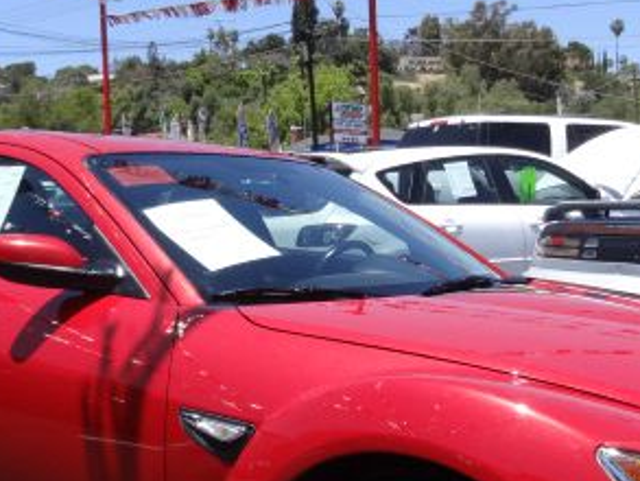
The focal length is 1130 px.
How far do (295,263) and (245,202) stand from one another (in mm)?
311

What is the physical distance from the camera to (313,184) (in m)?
3.66

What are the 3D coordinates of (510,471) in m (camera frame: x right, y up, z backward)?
(0.34, -0.41, -1.98)

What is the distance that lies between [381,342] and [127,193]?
0.99 meters

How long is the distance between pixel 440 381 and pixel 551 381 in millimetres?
216

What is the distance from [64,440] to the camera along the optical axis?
2771 mm

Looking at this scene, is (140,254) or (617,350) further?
(140,254)

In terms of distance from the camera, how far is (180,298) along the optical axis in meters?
2.75

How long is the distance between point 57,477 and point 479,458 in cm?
124

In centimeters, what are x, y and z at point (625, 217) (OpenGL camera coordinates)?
(175, 13, -644)

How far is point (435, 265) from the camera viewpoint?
335 centimetres

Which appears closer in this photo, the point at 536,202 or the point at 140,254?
the point at 140,254

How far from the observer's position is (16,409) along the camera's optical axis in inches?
114

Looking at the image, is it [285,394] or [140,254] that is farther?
[140,254]

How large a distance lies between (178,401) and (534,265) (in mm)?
4756

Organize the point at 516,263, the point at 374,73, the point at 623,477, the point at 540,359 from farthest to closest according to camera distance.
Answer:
the point at 374,73 > the point at 516,263 > the point at 540,359 > the point at 623,477

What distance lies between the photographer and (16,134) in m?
3.49

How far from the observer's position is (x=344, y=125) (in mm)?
23475

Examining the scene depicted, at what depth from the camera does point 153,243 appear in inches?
115

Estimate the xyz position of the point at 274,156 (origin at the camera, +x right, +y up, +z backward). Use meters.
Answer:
(-0.15, 0.28, -3.84)

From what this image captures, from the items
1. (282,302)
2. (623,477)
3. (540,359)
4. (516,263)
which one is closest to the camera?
(623,477)

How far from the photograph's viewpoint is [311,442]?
2264mm

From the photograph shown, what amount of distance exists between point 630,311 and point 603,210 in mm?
3834
